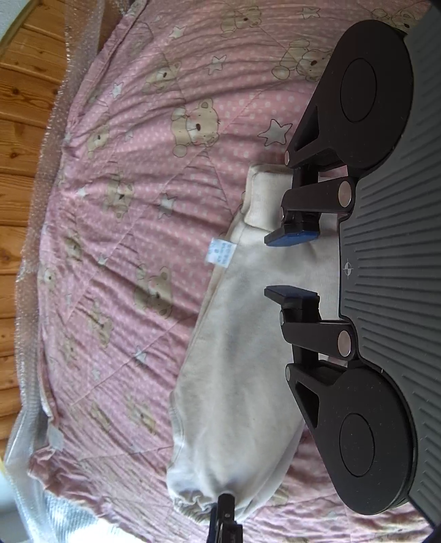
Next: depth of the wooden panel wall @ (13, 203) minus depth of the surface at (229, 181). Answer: Around 123 millimeters deeper.
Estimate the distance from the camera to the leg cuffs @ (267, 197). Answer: 149 millimeters from the camera.
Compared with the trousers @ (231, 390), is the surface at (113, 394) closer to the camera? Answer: No
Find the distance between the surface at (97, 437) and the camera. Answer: The camera is 353 millimeters from the surface at (97, 437).
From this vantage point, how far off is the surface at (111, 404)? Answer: Looks like 314 millimeters.
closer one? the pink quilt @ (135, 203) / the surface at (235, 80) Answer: The closer one is the surface at (235, 80).
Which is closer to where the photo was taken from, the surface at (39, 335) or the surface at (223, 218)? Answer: It looks like the surface at (223, 218) is nearer.
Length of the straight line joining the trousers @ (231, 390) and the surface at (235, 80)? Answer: Estimated: 277 millimeters.
